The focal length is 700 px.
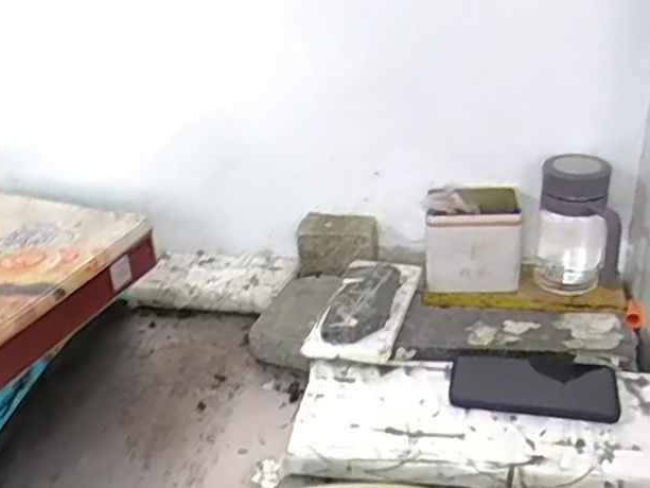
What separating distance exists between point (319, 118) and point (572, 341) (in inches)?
17.38

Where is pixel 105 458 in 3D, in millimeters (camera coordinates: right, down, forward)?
(-230, 225, 739)

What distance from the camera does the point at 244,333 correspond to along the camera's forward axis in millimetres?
941

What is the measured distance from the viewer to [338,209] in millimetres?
1046

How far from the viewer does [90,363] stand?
0.910m

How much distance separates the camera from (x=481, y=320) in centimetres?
83.2

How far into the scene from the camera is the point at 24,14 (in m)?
1.059

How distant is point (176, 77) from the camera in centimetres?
105.5

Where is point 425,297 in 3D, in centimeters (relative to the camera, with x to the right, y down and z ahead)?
(13.6, 7.2, 94.2)

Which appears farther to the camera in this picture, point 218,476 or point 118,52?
point 118,52

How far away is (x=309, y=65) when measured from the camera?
37.27 inches

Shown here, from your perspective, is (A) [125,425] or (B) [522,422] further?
(A) [125,425]

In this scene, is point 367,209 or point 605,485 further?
point 367,209

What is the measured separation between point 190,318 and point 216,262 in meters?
0.104

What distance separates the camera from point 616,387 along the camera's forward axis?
73.3cm

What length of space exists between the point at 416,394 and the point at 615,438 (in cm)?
20.2

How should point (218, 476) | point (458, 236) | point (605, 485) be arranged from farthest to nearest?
point (458, 236), point (218, 476), point (605, 485)

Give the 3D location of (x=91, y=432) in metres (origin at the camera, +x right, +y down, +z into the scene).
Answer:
(-0.260, 0.210, 0.785)

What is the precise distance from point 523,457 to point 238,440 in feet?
0.975

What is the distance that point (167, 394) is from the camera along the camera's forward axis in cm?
84.3

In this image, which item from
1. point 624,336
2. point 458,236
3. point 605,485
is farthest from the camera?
point 458,236

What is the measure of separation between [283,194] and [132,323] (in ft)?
0.968

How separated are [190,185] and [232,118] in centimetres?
15.9
